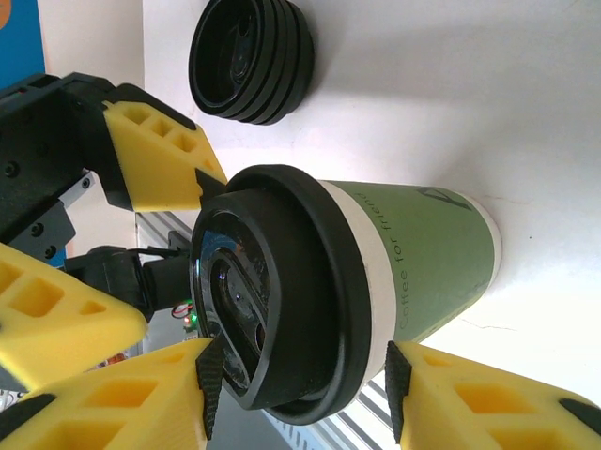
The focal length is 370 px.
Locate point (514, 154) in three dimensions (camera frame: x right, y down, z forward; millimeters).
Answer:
(98, -32, 166)

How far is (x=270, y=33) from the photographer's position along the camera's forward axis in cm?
22.7

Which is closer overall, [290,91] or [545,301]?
[545,301]

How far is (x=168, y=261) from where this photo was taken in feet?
1.459

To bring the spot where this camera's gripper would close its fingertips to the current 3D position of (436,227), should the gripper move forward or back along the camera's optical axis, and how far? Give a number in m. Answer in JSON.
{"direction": "forward", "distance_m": 0.039}

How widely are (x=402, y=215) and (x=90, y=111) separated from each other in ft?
0.449

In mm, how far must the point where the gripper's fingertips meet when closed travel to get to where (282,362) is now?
6

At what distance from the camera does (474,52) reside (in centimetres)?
17.4

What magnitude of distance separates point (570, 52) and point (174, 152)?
0.167 metres

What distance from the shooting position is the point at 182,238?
0.520 metres

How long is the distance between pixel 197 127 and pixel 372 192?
0.097m

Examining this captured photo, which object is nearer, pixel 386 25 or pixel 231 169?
pixel 386 25

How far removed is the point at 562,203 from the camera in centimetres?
15.3

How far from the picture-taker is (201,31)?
27.0 centimetres

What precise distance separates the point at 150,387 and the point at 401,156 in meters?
0.184

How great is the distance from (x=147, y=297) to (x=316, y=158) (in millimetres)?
267

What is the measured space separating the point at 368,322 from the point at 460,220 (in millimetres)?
75

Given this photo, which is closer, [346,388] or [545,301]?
[346,388]

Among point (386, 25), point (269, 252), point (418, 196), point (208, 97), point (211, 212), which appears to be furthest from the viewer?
point (208, 97)

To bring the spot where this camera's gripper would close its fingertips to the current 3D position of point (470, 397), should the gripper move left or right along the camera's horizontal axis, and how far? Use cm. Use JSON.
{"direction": "right", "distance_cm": 3.2}

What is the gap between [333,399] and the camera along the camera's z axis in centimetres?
10.0

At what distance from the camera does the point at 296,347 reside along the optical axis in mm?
95

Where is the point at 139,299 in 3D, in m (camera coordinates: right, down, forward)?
(-0.175, 0.082, 0.404)

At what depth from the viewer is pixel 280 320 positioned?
93 mm

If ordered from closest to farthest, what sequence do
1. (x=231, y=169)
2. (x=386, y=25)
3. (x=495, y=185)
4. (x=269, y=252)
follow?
1. (x=269, y=252)
2. (x=495, y=185)
3. (x=386, y=25)
4. (x=231, y=169)

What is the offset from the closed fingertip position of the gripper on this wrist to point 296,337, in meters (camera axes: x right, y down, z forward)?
(-0.002, -0.005, 0.001)

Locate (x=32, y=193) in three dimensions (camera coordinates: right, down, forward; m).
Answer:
(-0.115, -0.014, 0.158)
